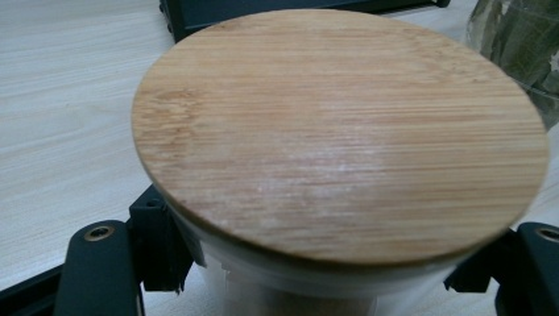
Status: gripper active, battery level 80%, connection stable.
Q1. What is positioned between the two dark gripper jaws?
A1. A jar-like container with a round wooden top is between the jaws.

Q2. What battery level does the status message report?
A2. The battery level is reported as 80%.

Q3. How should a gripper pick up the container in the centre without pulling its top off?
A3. Grip it by the sides of its body below the top and keep it upright while lifting.

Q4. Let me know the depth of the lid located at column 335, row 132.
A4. 1.9 in

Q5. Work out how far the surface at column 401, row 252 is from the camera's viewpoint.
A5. 1.4 in

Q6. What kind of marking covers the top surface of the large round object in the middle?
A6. Fine wood grain lines

